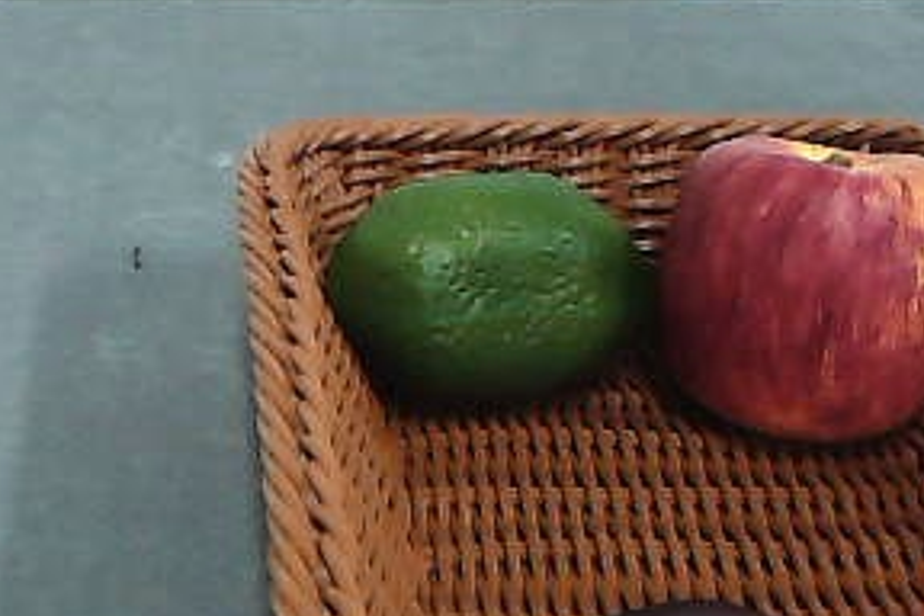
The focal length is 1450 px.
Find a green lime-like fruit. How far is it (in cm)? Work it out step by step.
Location: (482, 290)
Edge pixels: (486, 171), (486, 409)
Span in pixels = 409 - 171 = 238 px
Actual span ~ 5.9 cm
Distance = focal length * actual span / span in pixels = 1450 * 5.9 / 238 = 35.9 cm
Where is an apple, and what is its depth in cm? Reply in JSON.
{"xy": [819, 283], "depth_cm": 32.6}
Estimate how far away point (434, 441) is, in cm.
36.2
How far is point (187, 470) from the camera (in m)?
0.372
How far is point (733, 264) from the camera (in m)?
0.337
